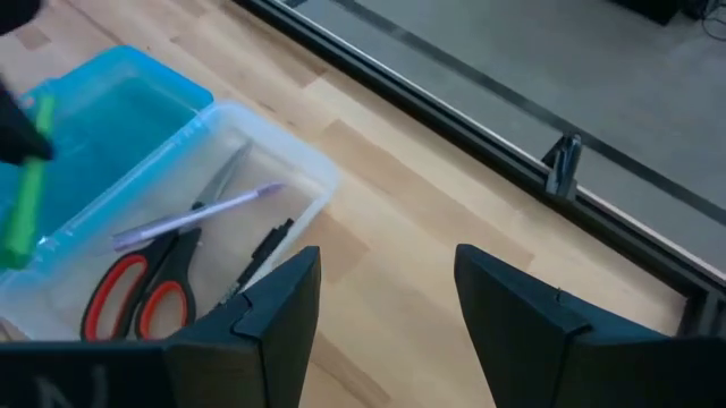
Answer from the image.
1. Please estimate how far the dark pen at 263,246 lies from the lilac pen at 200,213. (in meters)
~0.057 m.
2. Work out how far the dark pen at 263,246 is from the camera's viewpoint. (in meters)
~0.287 m.
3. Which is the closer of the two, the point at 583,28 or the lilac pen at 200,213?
The lilac pen at 200,213.
